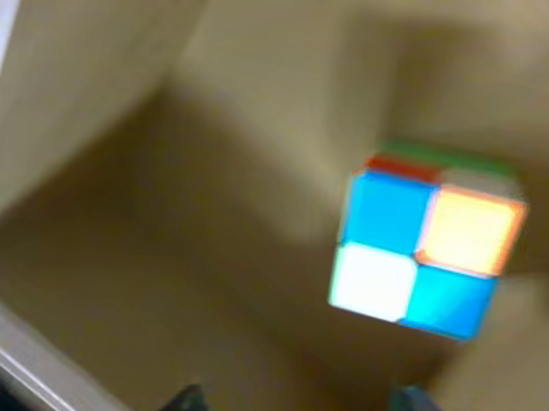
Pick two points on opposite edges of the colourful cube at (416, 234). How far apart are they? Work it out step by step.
Real size ~ 5.2 cm
Edges: (344, 217), (507, 257)
Apparent size = sqrt((507 - 344)**2 + (257 - 217)**2) = 168 px
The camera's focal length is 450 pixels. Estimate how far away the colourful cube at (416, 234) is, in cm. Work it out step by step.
Depth = focal length * real size / apparent size = 450 * 5.2 / 168 = 13.9 cm
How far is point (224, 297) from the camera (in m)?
0.237
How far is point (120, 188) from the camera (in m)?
0.230
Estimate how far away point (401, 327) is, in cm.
21.8
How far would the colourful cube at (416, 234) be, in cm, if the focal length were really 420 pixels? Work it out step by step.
Depth = focal length * real size / apparent size = 420 * 5.2 / 168 = 13.0 cm
